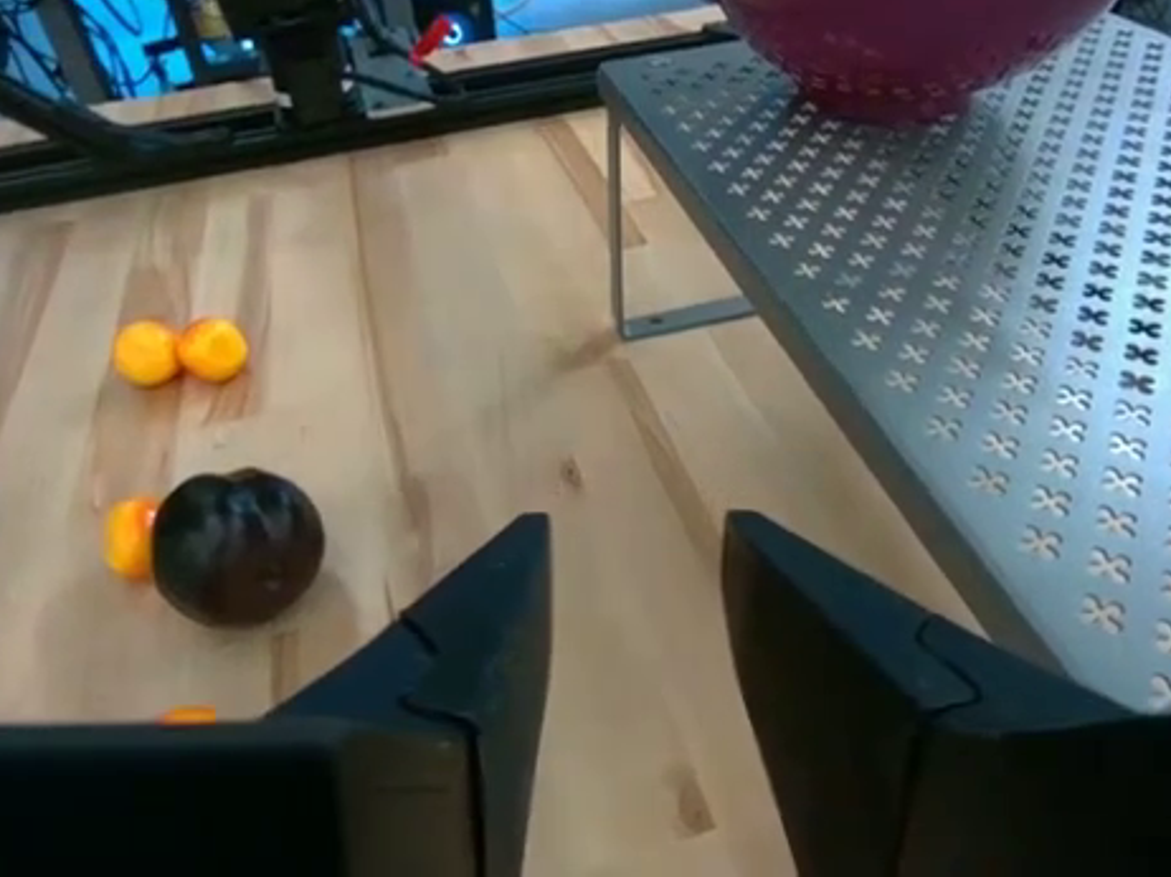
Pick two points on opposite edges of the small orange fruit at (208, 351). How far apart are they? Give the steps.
Physical size ≈ 3.3 cm
Edge pixels: (178, 351), (247, 351)
Size in the image = 247 − 178 = 69 px
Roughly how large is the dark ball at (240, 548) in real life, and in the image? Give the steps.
Physical size ≈ 5.7 cm
Edge pixels: (153, 548), (323, 548)
Size in the image = 323 − 153 = 170 px
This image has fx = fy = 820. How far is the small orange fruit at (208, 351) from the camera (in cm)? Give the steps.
Distance = focal length × physical size ÷ size in the image = 820 × 3.3 ÷ 69 = 39.2 cm
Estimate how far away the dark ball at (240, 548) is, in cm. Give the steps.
Distance = focal length × physical size ÷ size in the image = 820 × 5.7 ÷ 170 = 27.5 cm
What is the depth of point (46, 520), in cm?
36.1
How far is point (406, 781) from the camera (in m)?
0.043
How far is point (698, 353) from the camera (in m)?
0.417
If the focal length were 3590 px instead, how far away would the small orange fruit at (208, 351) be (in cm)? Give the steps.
Distance = focal length × physical size ÷ size in the image = 3590 × 3.3 ÷ 69 = 171.7 cm
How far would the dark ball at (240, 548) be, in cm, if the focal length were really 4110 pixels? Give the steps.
Distance = focal length × physical size ÷ size in the image = 4110 × 5.7 ÷ 170 = 137.8 cm
